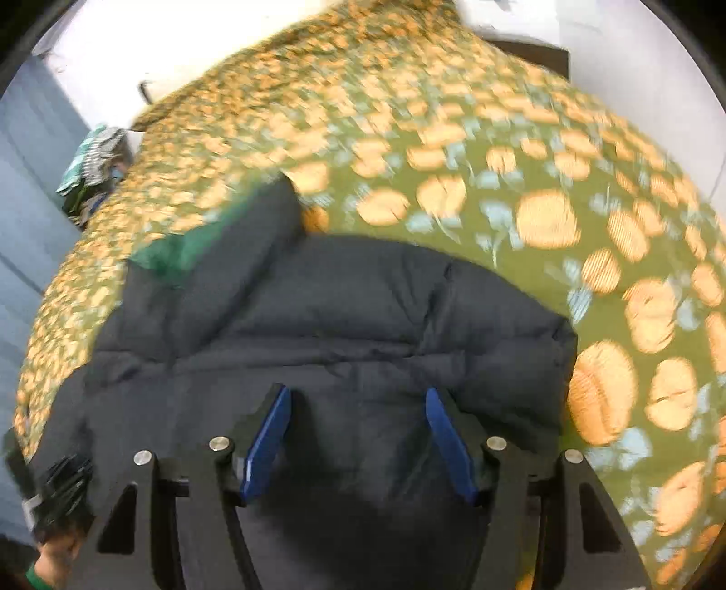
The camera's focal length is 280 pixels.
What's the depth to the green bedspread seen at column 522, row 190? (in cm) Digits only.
16.7
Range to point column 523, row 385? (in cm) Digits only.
10.4
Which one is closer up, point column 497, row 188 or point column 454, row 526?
point column 454, row 526
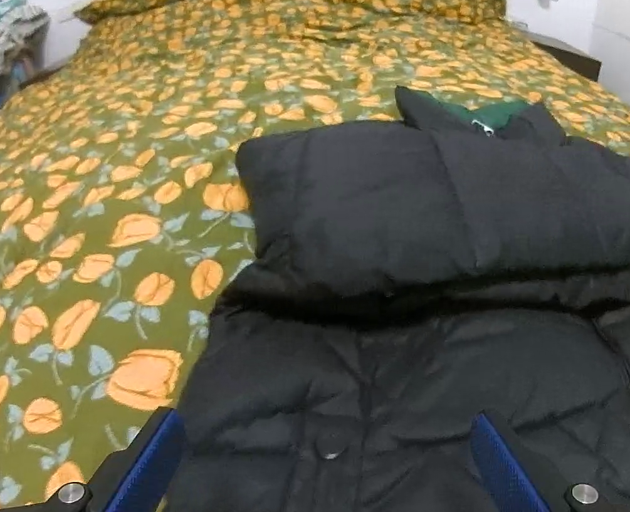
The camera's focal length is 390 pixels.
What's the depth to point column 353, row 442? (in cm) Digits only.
16.0
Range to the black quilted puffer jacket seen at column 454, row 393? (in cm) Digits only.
17.5
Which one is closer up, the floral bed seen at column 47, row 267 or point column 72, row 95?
floral bed seen at column 47, row 267
